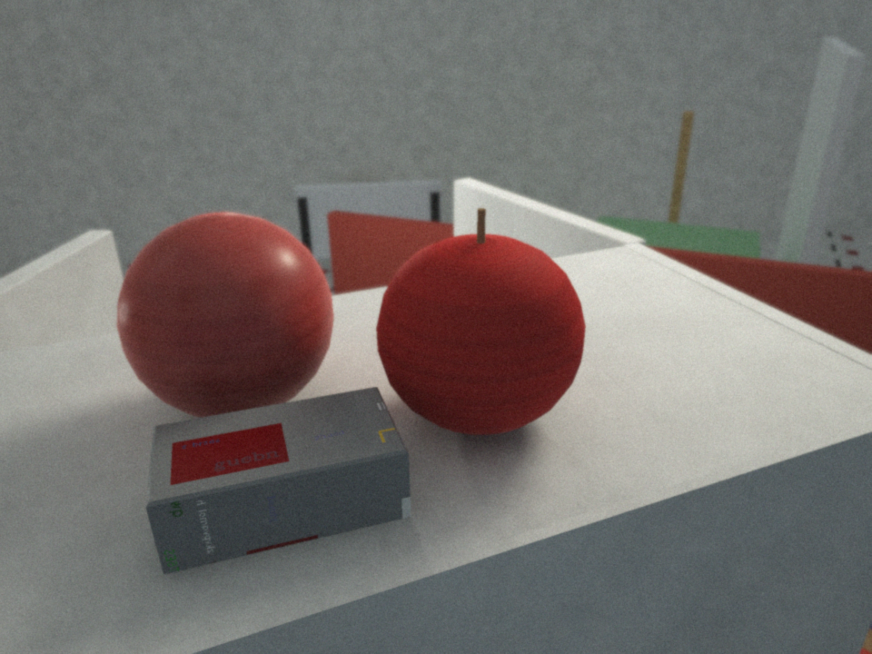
From the camera's point of view, is the point at (272, 312) or the box located at (274, 477) farther away?
(1) the box located at (274, 477)
(2) the point at (272, 312)
2

How far off is the ball located at (224, 314) from whoever took this picture?
(1) 136 centimetres
(2) 19 centimetres
(3) 70 centimetres
(4) 36 centimetres
2

Distance, the ball located at (224, 314) to the box located at (274, 477)?
(1) 8 centimetres
(2) 5 centimetres
(3) 19 centimetres
(4) 12 centimetres
2

What's the z-distance of the point at (5, 268) from the camera?
(1) 734 centimetres
(2) 373 centimetres
2

Is the point at (194, 354) at a shallower depth than the point at (548, 248)?
(1) Yes
(2) No
1

how much behind the point at (355, 619) is the point at (869, 367)
(1) 41 centimetres
(2) 9 centimetres
(3) 19 centimetres
(4) 88 centimetres
2

Give me the depth of the point at (341, 615).
(1) 16 centimetres
(2) 4 centimetres
(3) 2 centimetres
(4) 8 centimetres
1

